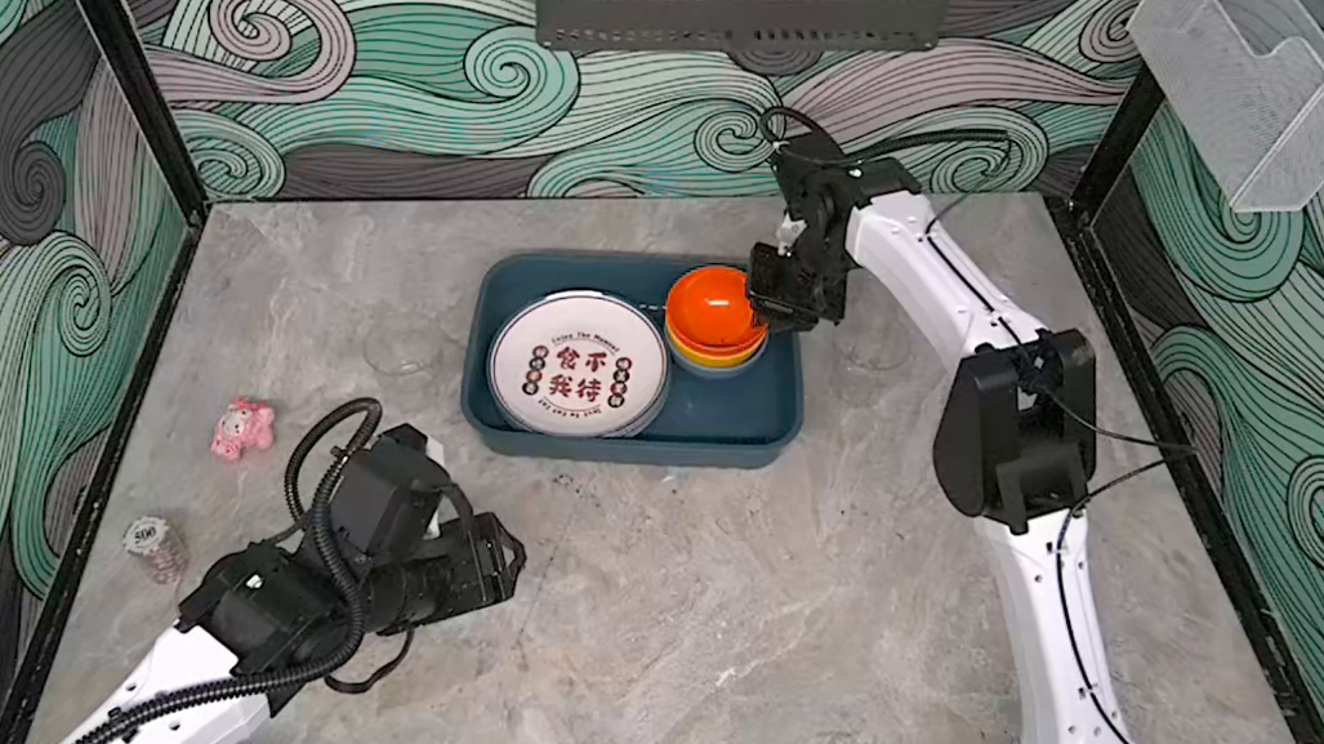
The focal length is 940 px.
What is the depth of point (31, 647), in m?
0.91
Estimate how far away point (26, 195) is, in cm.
92.8
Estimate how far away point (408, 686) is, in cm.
84.7
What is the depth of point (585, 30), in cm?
107.0
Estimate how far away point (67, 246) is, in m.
1.00
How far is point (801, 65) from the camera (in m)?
1.15
